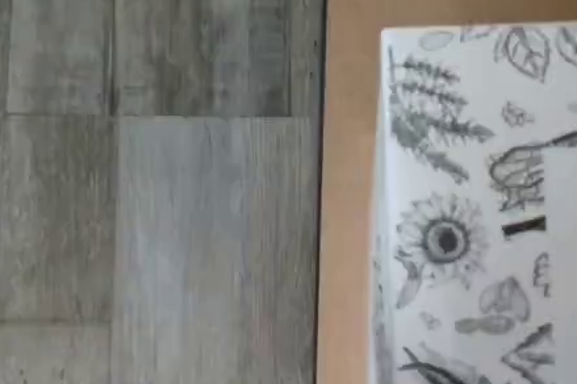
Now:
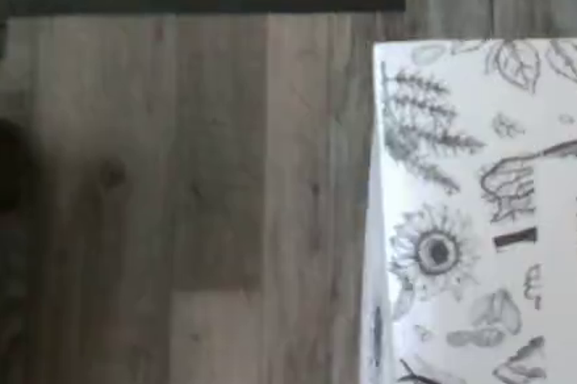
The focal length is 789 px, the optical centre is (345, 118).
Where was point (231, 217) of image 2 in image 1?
out of view
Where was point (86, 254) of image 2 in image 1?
out of view
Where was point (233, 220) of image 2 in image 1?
out of view
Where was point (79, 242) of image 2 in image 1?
out of view
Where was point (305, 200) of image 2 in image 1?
out of view
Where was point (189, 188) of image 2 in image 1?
out of view
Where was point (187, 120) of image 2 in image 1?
out of view
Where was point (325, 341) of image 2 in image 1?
out of view
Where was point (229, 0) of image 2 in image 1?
out of view
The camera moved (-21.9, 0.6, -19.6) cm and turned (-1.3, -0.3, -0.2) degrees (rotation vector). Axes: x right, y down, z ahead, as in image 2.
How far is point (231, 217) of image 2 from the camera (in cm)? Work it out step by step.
In image 1: out of view, so can't triangulate
Depth ≈ 57.0 cm
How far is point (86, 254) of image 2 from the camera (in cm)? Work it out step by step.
In image 1: out of view, so can't triangulate
Depth ≈ 56.5 cm
